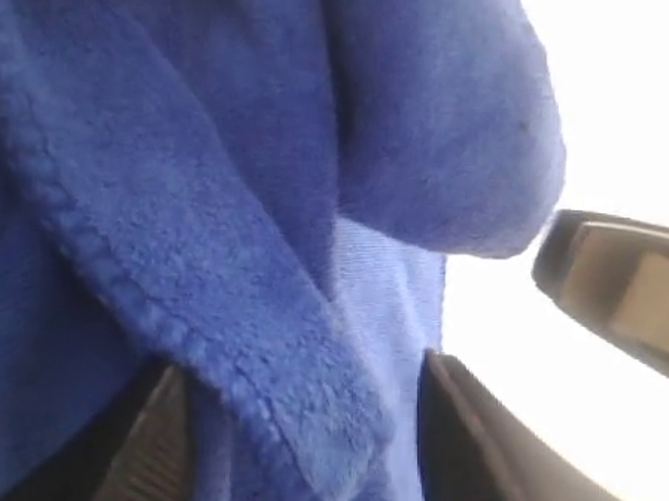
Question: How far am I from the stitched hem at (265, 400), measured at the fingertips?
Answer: approx. 0.7 cm

